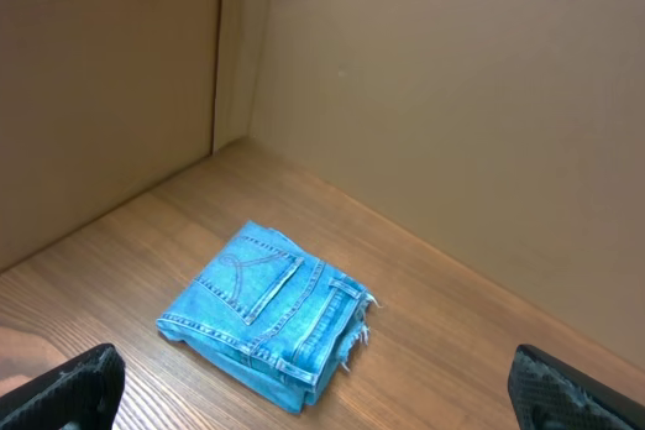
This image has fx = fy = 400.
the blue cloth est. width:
23.9 centimetres
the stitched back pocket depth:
59.1 centimetres
